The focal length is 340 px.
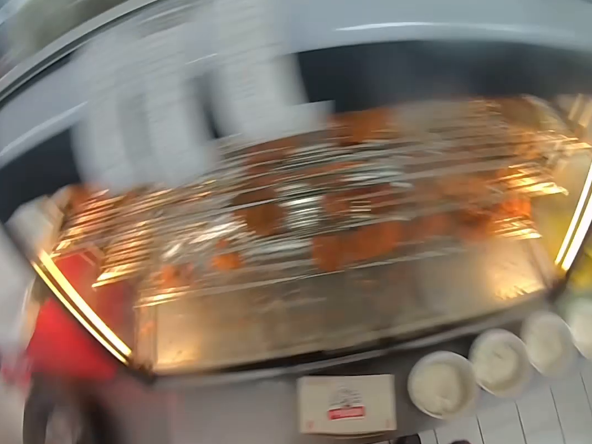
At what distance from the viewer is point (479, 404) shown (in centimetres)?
108.9

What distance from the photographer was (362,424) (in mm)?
518

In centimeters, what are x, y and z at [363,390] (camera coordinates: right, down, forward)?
(11.3, 30.5, 55.6)

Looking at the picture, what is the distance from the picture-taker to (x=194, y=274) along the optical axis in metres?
0.61

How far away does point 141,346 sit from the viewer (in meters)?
0.61

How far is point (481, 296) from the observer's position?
1.845 feet

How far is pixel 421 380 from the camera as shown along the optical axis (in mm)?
541

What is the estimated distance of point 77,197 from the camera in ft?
1.45

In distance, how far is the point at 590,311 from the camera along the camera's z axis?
0.52 metres

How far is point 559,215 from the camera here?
1.752 feet

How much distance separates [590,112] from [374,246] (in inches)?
16.66

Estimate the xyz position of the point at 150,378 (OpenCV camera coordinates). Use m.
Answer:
(-0.295, 0.290, 0.569)

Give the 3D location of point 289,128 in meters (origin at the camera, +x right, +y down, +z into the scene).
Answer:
(-0.006, -0.073, 0.259)
